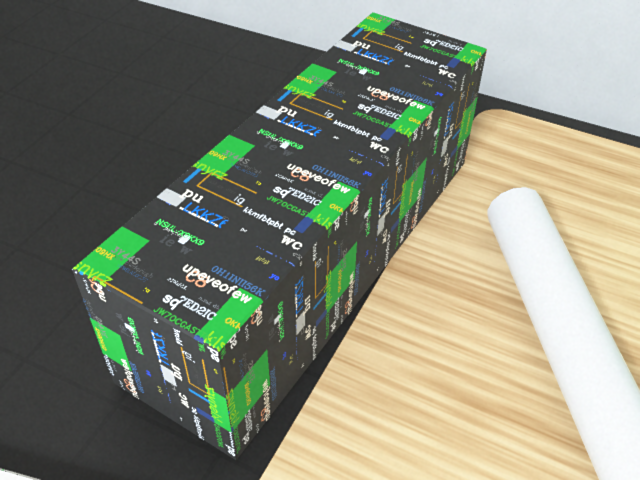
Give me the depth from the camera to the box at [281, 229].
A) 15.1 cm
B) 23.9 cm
B)
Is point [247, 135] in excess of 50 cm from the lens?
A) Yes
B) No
B)
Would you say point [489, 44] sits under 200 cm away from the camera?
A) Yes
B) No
A)
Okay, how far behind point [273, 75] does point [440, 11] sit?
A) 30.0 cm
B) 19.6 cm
A)
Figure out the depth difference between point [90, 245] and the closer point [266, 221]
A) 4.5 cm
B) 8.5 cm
B)
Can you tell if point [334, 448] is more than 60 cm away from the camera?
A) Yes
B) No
B)
